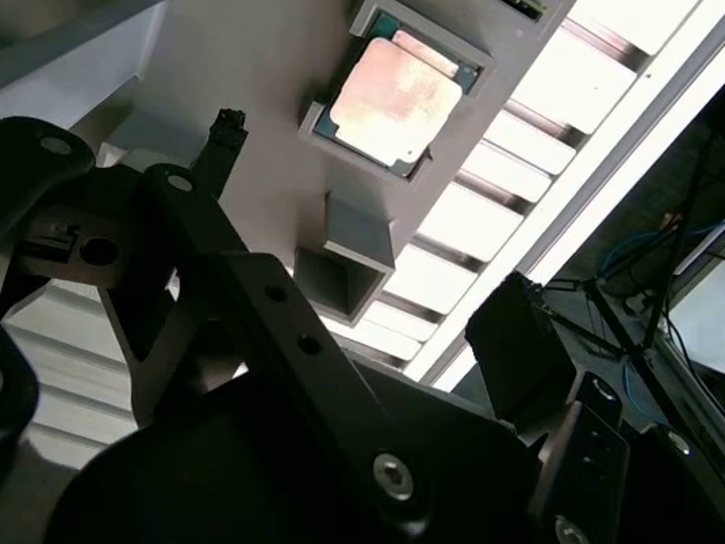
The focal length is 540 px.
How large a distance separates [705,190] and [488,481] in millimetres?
1335

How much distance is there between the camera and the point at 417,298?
0.981 feet

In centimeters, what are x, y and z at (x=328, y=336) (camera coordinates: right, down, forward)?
(-0.5, 1.0, 8.2)

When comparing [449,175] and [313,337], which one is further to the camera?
[449,175]

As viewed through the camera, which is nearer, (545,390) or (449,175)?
(545,390)

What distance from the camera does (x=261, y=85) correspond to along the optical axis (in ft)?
0.724

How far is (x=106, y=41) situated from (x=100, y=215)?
95 millimetres

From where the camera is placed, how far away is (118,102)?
222 mm

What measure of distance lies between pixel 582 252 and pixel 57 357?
1.243 m

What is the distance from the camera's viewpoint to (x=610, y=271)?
124.8cm

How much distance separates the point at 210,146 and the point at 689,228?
121.2 centimetres

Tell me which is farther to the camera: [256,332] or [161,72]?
[161,72]

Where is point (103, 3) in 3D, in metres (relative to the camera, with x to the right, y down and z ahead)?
(-0.101, -0.105, 0.199)

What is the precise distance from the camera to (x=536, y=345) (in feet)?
0.427

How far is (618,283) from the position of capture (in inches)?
52.58

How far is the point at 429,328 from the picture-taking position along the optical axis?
312 millimetres

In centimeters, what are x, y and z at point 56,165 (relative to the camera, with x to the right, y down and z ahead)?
(-5.1, -1.8, 8.7)

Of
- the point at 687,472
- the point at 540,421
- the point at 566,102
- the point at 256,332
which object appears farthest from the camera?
the point at 566,102

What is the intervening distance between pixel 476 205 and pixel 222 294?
20.3 centimetres

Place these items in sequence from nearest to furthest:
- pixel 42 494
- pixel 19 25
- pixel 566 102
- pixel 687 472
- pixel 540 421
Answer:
pixel 42 494 < pixel 687 472 < pixel 540 421 < pixel 19 25 < pixel 566 102

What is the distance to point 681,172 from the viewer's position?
47.38 inches

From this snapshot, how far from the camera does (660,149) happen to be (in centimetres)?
25.3
